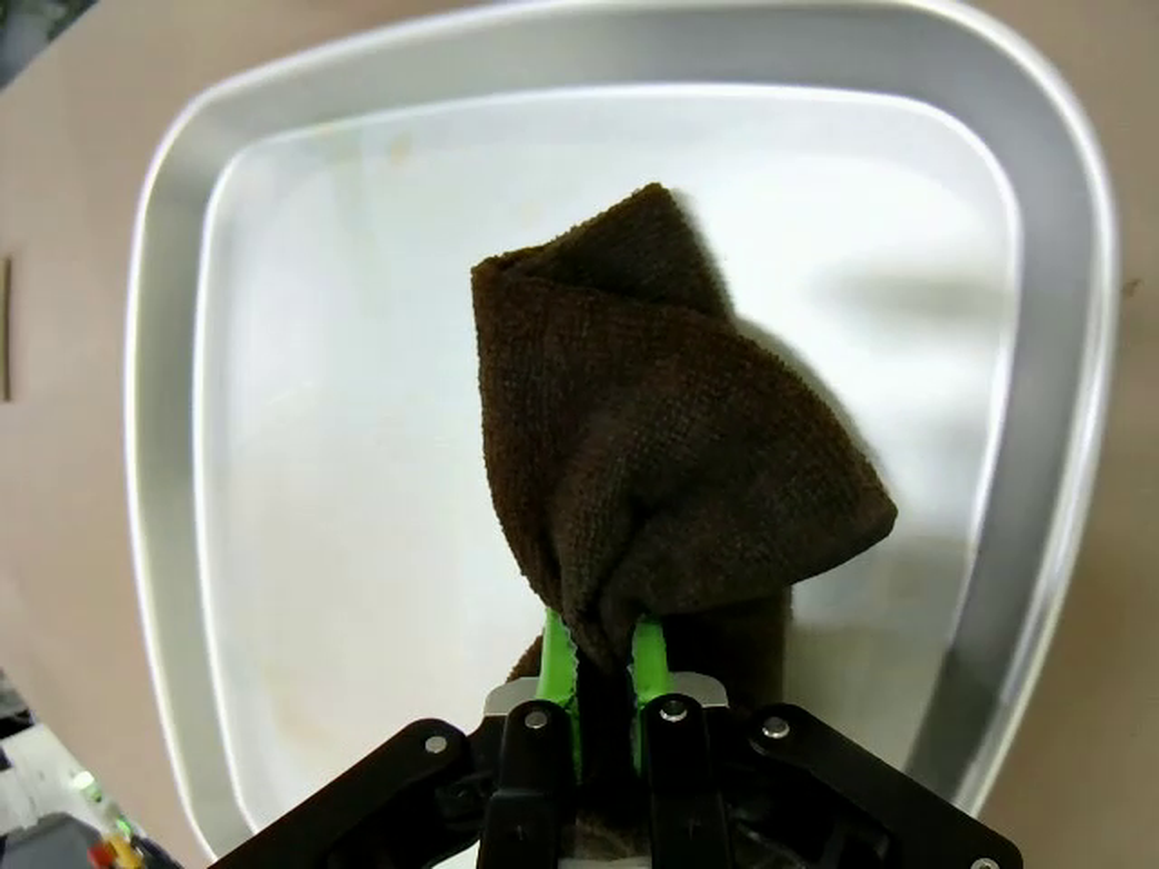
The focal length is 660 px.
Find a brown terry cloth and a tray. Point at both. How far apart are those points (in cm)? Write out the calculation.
Brown terry cloth: at (674, 478), depth ≈ 12.0 cm
Tray: at (888, 172), depth ≈ 12.6 cm
Gap in the image plane ≈ 8.3 cm
Depth gap = 12.6 - 12.0 = 0.6 cm
Straight-line distance = √(gap in the image plane² + depth gap²) = √(8.3² + 0.6²) = 8.3 cm
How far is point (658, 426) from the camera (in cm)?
12.0
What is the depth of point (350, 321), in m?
0.193
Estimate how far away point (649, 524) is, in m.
0.122
